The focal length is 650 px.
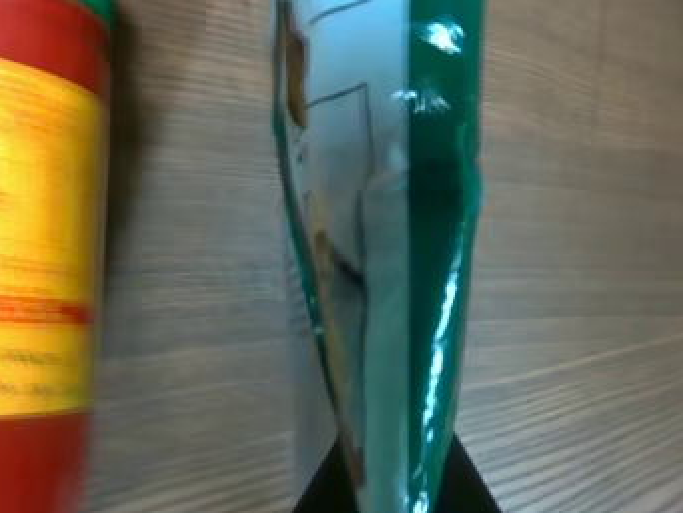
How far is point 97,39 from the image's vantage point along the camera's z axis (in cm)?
15.9

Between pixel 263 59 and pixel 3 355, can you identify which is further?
pixel 263 59

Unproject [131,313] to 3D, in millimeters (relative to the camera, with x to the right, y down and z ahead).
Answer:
(-64, 17, 207)

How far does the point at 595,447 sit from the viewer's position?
0.372 m

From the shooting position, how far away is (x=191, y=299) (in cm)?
21.8

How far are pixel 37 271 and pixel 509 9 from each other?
237 millimetres

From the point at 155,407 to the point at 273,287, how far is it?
5.5cm

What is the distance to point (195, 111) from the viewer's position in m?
0.212

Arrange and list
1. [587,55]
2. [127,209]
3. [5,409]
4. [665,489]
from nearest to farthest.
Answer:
1. [5,409]
2. [127,209]
3. [587,55]
4. [665,489]

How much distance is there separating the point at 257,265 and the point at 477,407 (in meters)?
0.139

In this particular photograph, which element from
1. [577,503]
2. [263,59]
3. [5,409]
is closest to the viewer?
[5,409]

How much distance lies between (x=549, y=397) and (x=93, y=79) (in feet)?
0.903

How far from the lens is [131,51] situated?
0.198 metres

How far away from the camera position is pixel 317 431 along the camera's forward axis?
25.2 centimetres

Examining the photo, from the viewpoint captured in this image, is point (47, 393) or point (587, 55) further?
point (587, 55)

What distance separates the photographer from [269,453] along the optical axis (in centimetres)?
24.1

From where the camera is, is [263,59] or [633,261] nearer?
[263,59]

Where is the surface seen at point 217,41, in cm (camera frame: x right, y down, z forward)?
(-4.0, -7.0, 21.3)

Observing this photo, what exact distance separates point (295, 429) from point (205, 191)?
9.5 centimetres

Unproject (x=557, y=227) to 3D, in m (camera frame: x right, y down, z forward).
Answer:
(0.112, -0.015, 0.329)

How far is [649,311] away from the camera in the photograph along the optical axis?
1.292 ft

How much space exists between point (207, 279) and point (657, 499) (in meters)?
0.365

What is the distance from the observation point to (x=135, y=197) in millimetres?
204
